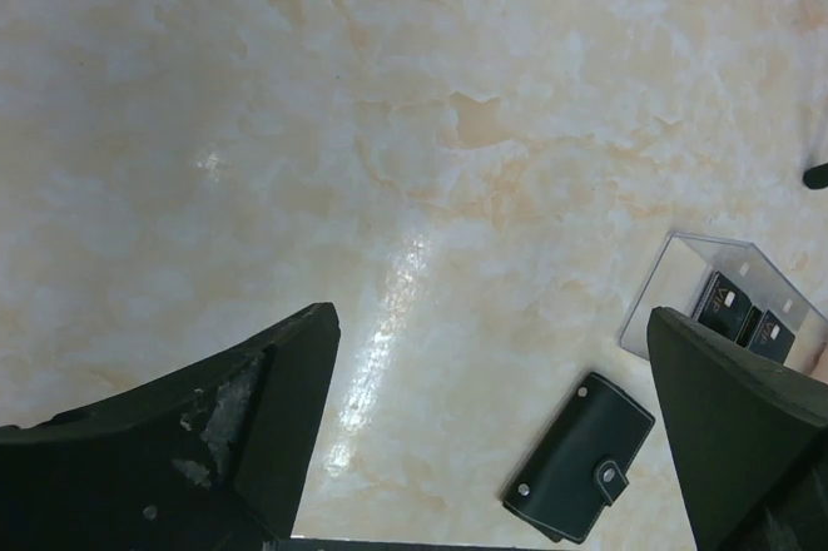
Estimate the distance from the camera to the black card holder near (570, 481). Measure in centimeters. -> about 35.6 centimetres
For alignment with the black card holder near (570, 481), is a rightward move of the end effector required? Write 1 for yes and 0 for no. -> 1
